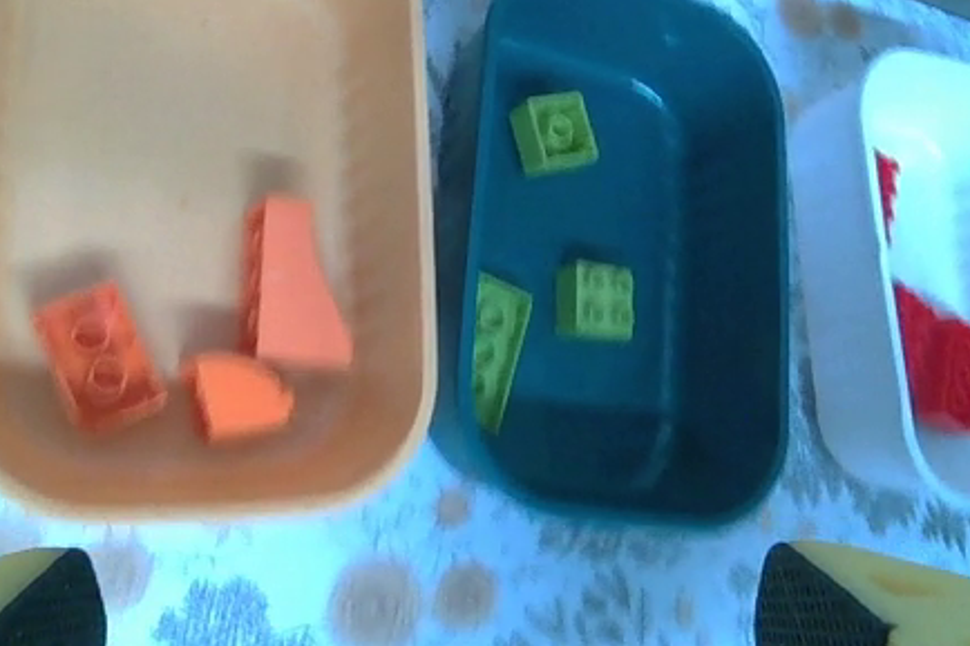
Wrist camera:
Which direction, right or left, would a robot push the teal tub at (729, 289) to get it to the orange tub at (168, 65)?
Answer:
Left.
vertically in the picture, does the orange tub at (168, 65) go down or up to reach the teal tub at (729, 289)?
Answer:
Down.
